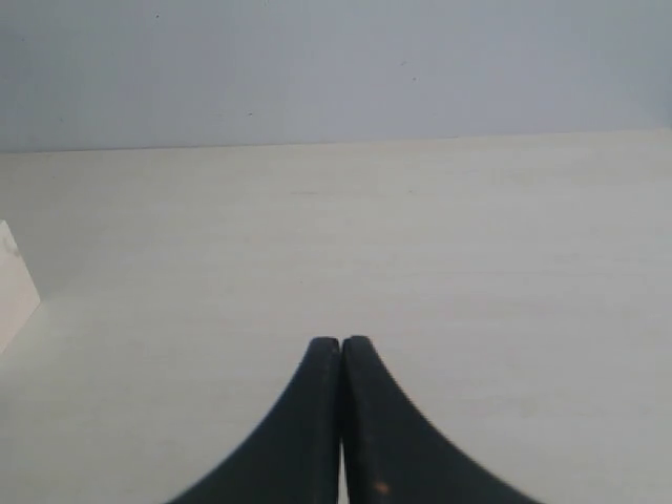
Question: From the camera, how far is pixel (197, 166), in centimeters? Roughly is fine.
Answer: 65 cm

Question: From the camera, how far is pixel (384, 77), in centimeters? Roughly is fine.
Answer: 65 cm

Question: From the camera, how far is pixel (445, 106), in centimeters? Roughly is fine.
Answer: 67 cm

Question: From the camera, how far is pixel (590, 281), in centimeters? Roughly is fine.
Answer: 43 cm

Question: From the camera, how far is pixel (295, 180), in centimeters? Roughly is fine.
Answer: 61 cm

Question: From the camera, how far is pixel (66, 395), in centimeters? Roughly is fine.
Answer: 35 cm

